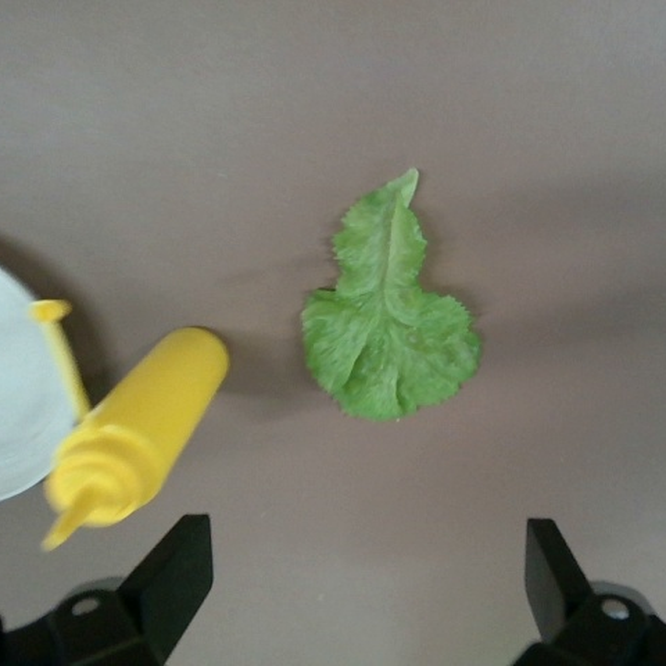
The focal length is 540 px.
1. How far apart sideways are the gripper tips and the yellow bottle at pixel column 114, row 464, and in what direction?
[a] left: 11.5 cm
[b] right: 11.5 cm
a
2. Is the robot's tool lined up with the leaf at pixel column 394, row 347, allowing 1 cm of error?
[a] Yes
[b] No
b
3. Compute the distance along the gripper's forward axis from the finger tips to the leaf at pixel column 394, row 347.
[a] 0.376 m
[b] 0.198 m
b
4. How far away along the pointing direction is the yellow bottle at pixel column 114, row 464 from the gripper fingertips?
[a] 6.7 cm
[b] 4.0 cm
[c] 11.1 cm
a
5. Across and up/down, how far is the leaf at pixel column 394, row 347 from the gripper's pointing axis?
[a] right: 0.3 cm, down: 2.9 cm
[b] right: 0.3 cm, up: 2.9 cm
b
